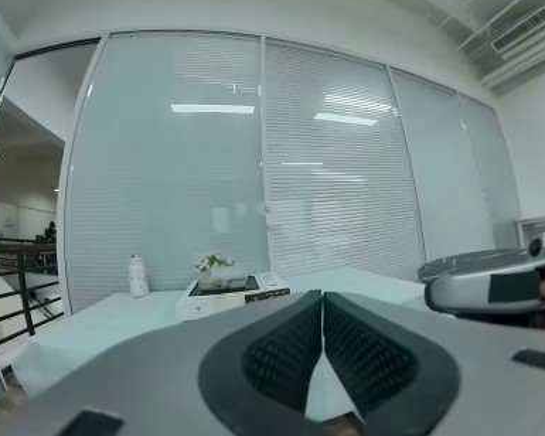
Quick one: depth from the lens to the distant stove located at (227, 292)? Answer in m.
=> 0.67 meters.
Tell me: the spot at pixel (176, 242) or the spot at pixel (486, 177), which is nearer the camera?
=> The spot at pixel (176, 242).
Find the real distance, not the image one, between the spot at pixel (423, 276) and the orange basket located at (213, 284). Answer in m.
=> Not in view.
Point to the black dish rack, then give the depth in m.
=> Black dish rack not visible.
